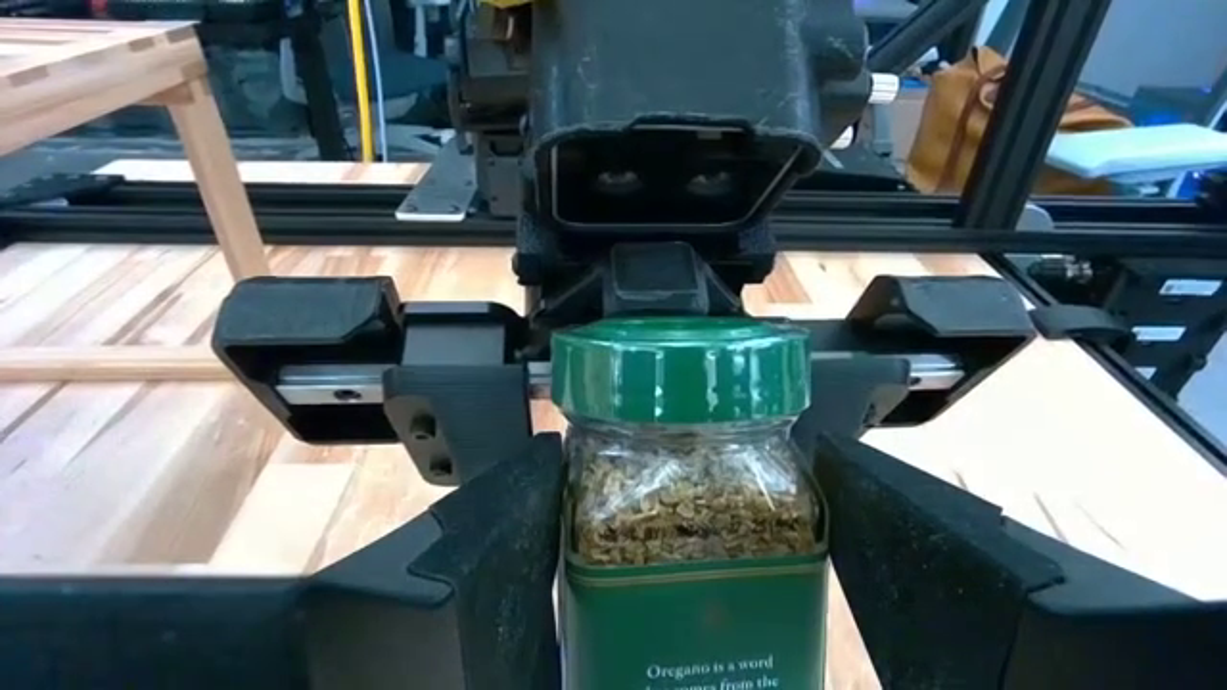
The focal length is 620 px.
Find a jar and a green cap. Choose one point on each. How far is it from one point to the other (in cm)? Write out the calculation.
Jar: at (696, 516), depth ≈ 8.8 cm
Green cap: at (658, 370), depth ≈ 8.7 cm
Difference across the image ≈ 2.1 cm
Depth difference = 8.8 − 8.7 = 0.1 cm
Distance = √(difference across the image² + depth difference²) = √(2.1² + 0.1²) = 2.1 cm
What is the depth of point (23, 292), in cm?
39.8
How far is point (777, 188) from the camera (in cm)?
12.3
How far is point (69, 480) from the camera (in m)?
0.273
